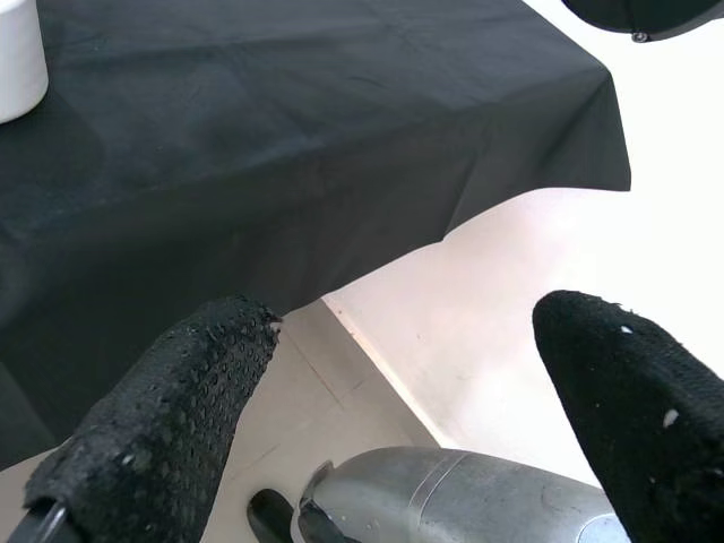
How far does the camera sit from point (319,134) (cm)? 23.2 cm
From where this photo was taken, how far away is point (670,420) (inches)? 2.5 in
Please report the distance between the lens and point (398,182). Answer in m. 0.281 m
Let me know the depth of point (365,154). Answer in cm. 24.6 cm
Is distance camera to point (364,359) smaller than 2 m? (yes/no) Yes
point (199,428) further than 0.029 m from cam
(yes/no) Yes
